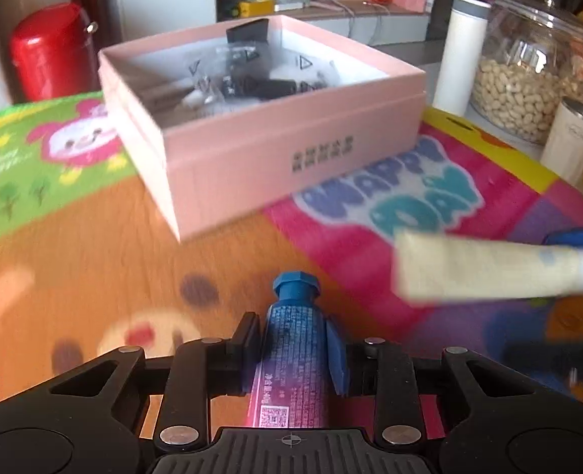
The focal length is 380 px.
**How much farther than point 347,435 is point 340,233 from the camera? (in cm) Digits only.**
15.9

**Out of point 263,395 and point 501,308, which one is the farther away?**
point 501,308

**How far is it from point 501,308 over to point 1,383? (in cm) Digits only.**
26.5

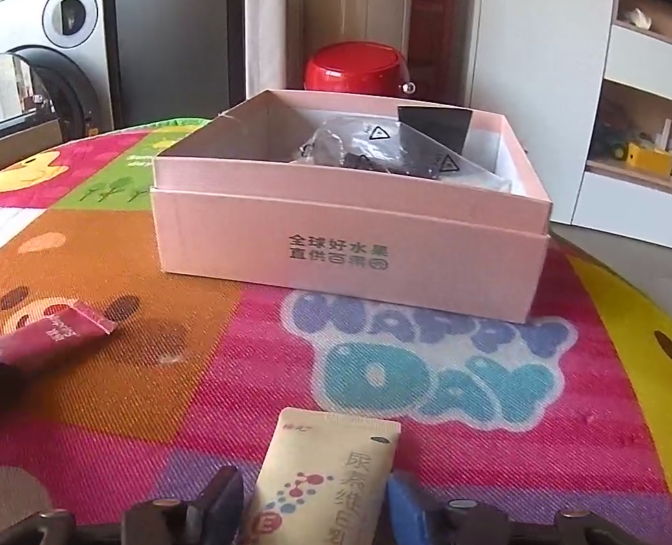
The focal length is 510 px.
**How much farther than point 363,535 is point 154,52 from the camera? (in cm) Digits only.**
107.7

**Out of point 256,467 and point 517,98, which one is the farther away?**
point 517,98

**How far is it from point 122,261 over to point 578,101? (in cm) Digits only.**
163.4

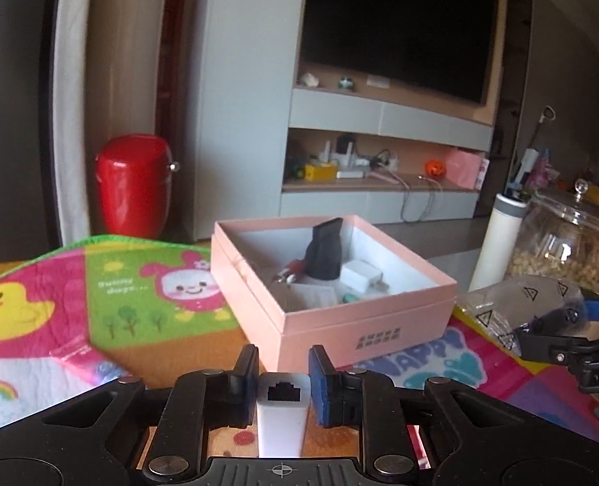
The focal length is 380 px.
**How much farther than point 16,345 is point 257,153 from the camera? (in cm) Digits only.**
151.9

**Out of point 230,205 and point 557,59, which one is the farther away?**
point 557,59

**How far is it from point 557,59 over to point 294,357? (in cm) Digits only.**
408.2

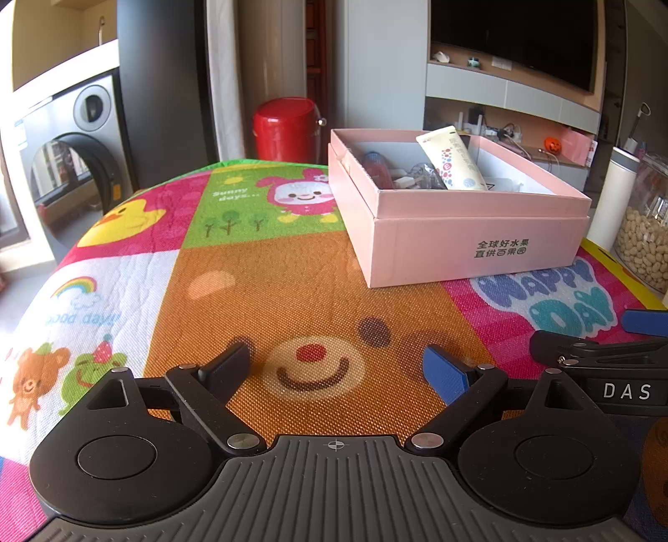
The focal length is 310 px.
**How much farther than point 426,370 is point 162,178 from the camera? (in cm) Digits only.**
91.8

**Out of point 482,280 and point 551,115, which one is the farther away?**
point 551,115

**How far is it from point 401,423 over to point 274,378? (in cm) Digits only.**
6.6

